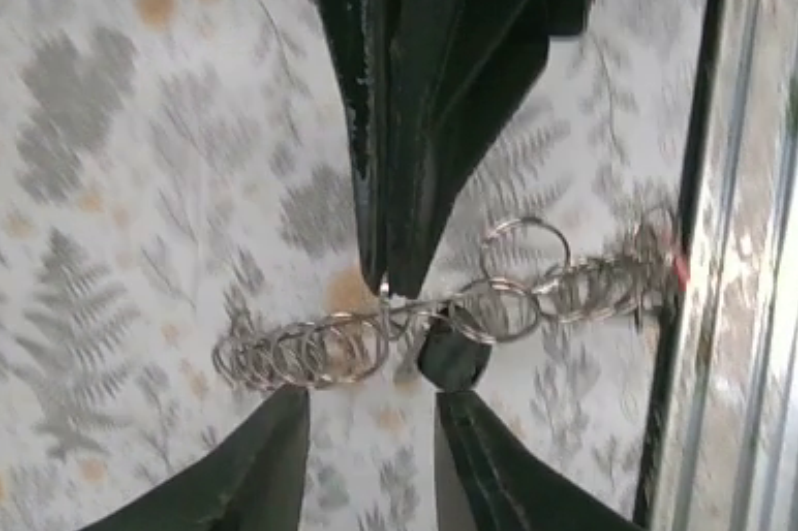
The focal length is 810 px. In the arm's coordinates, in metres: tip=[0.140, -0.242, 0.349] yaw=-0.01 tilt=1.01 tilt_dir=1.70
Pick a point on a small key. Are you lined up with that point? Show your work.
Small key: at (451, 362)
Spot straight below the gripper: (496, 400)
Offset right in the image ≈ 0.009 m (measured parallel to the ground, though from here the point appears left of the landing spot)
Offset up in the image ≈ 0.010 m
Image right, in the arm's axes = (cos(yaw), sin(yaw)) = (cos(-0.01), sin(-0.01)) = (1.000, -0.010)
Image up, in the arm's axes = (-sin(yaw), cos(yaw)) = (0.010, 1.000)
Move = offset right × image right + offset up × image up = 0.009 × (1.000, -0.010) + 0.010 × (0.010, 1.000) = (0.009, 0.010) m
New position = tip + move = (0.140, -0.242) + (0.009, 0.010) = (0.149, -0.232) m
Length of the move = √(0.009² + 0.010²) = 0.013 m
Lined up (within 0.02 m)? 0.013 < 0.02, so yes
